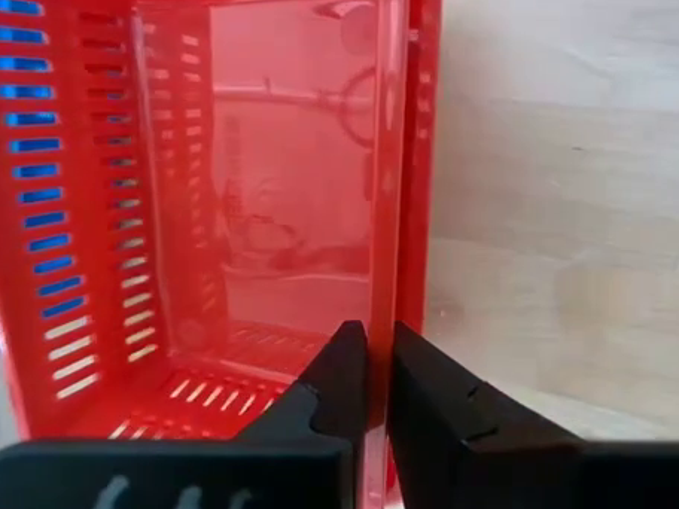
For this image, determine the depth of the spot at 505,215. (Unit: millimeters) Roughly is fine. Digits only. 158
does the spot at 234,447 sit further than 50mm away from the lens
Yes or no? no
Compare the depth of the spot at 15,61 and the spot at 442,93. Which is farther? spot at 442,93
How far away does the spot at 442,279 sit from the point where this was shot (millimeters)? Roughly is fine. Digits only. 170
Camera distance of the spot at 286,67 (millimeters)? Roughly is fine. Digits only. 147
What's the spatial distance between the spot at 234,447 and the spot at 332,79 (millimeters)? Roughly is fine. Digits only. 128
